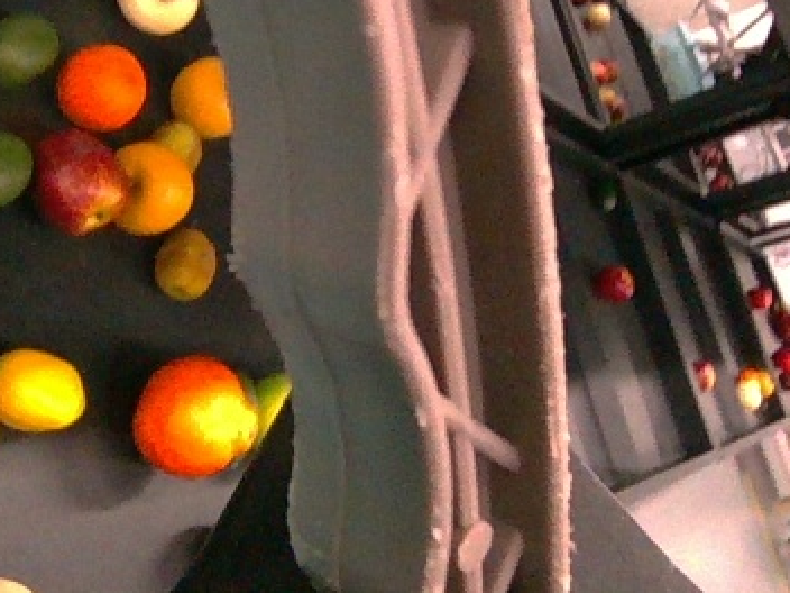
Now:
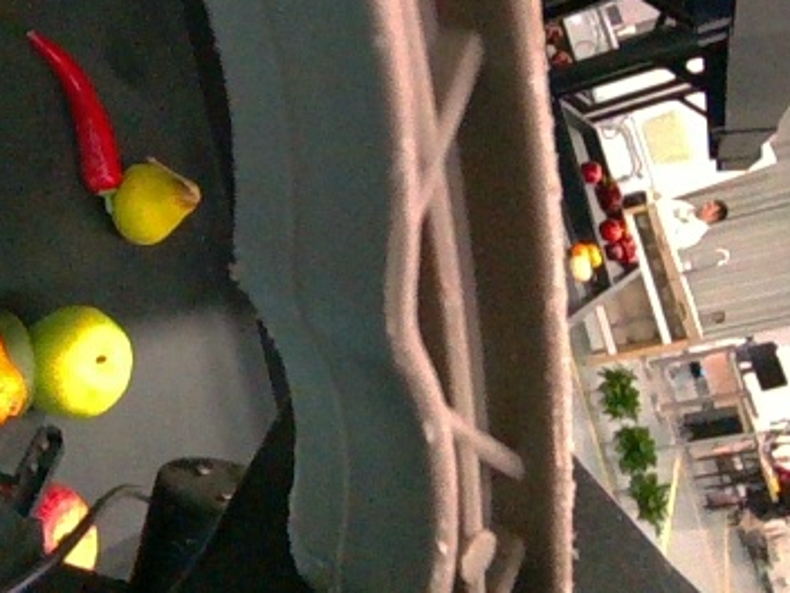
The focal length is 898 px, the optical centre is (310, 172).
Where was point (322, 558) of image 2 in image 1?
on the gripper
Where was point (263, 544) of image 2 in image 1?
on the gripper
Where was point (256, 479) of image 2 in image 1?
on the gripper
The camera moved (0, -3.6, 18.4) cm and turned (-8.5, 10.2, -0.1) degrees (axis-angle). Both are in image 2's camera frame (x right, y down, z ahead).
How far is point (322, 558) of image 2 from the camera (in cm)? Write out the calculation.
Match in image 1: it moves with the camera, so can't triangulate
Depth by eye ~ 6.5 cm
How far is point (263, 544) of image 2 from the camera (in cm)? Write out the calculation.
Match in image 1: it moves with the camera, so can't triangulate
Depth by eye ~ 6.9 cm
